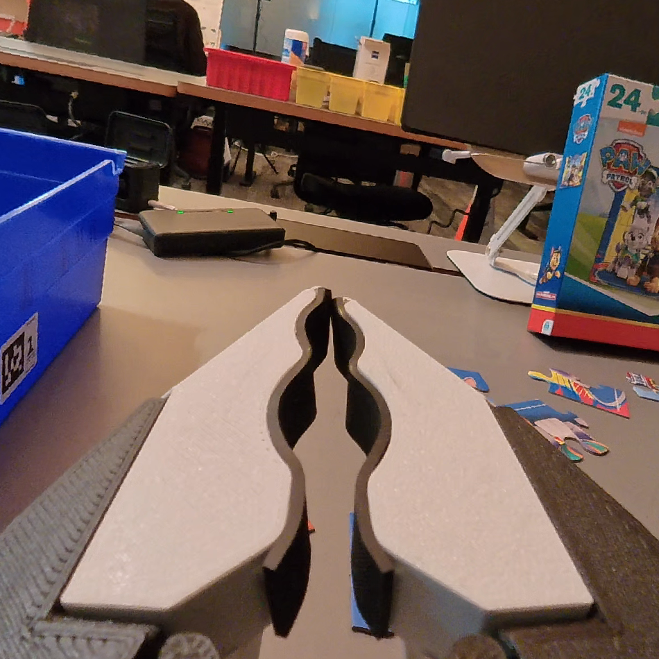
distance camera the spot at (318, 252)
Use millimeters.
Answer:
606 mm
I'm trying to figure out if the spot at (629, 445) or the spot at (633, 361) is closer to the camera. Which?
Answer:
The spot at (629, 445)
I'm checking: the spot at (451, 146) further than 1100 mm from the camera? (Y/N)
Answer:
Y
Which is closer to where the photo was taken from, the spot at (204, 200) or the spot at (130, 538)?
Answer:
The spot at (130, 538)
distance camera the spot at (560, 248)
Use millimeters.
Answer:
471 mm
